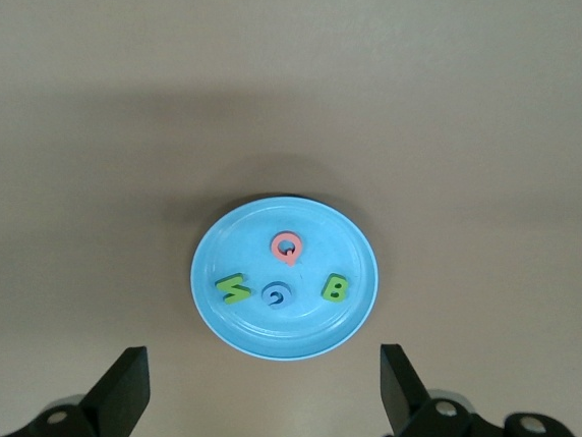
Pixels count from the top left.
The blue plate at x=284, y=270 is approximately 0.20m in width.
